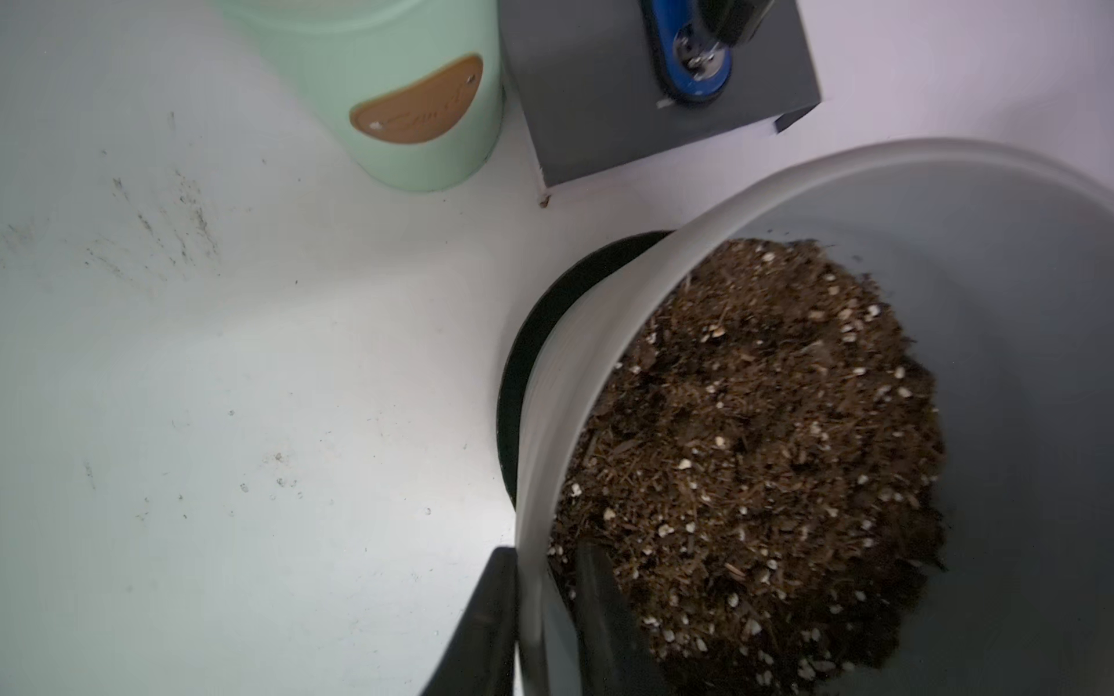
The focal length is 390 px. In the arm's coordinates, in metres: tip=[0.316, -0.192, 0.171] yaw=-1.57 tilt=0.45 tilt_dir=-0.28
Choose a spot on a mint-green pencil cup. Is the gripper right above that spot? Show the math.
Mint-green pencil cup: at (392, 66)
Where the gripper would land: (550, 565)
Gap right in the image ≈ -0.046 m
Gap up in the image ≈ 0.138 m
Image right, in the arm's axes = (cos(yaw), sin(yaw)) = (cos(-1.57), sin(-1.57)) = (0.001, -1.000)
Image up, in the arm's axes = (-sin(yaw), cos(yaw)) = (1.000, 0.001)
Move = gap right × image right + gap up × image up = -0.046 × (0.001, -1.000) + 0.138 × (1.000, 0.001) = (0.138, 0.046) m
Target = tip + move = (0.316, -0.192) + (0.138, 0.046) = (0.454, -0.146) m
Length of the move = √(0.138² + 0.046²) = 0.145 m
Lined up (within 0.02 m)? 0.145 ≥ 0.02, so no
